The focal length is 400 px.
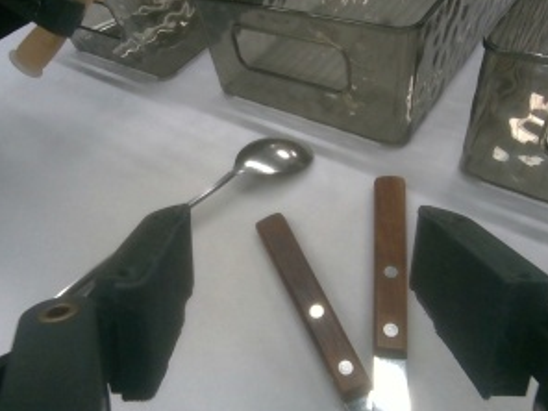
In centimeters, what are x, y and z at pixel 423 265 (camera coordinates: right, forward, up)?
(3.5, 9.4, -1.4)

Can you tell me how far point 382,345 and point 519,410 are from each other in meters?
0.052

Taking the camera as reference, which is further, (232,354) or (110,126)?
(110,126)

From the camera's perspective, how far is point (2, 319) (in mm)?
213

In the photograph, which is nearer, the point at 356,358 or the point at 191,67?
the point at 356,358

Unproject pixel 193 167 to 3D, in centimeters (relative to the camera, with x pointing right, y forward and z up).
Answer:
(-5.3, 26.4, 2.5)

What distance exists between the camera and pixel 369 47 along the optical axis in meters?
0.201

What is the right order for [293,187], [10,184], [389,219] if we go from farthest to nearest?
1. [10,184]
2. [293,187]
3. [389,219]

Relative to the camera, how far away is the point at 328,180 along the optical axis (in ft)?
0.777

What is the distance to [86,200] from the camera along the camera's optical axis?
0.859 ft

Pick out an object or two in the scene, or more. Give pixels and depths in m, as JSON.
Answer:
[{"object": "spoon", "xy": [267, 158], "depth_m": 0.245}]

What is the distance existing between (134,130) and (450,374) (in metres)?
0.258

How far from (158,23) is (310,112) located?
0.478 ft

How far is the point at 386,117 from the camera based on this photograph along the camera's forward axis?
9.03 inches

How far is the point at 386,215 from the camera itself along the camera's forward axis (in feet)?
0.663

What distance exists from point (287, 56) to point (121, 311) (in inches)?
8.90

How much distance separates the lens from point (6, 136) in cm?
32.7

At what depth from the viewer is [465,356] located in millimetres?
79
